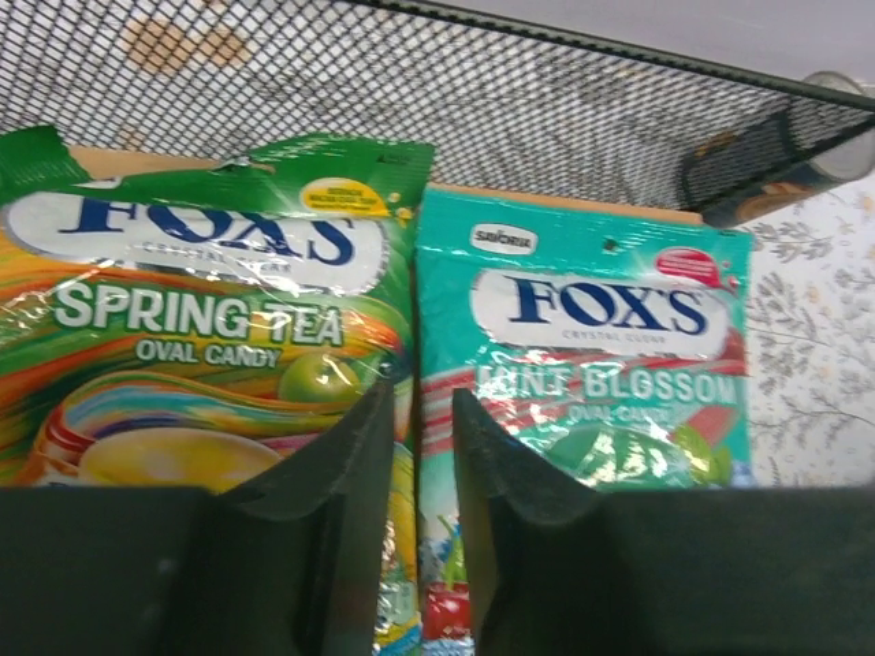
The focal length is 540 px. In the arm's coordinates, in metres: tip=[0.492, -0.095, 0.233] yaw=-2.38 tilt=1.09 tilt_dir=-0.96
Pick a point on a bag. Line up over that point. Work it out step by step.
Bag: at (591, 327)
Spot straight below the gripper: (404, 401)
Gap right in the image ≈ 0.063 m
Gap up in the image ≈ 0.027 m
Image right, in the arm's axes = (cos(yaw), sin(yaw)) = (cos(-2.38), sin(-2.38)) = (-0.724, -0.690)
Image up, in the arm's axes = (-sin(yaw), cos(yaw)) = (0.690, -0.724)
Move = gap right × image right + gap up × image up = 0.063 × (-0.724, -0.690) + 0.027 × (0.690, -0.724) = (-0.027, -0.063) m
Goal = tip + move = (0.492, -0.095) + (-0.027, -0.063) = (0.465, -0.158) m
Distance to move = √((-0.027)² + (-0.063)²) = 0.069 m
Lined up to begin with (within 0.02 m)? 0.069 ≥ 0.02, so no
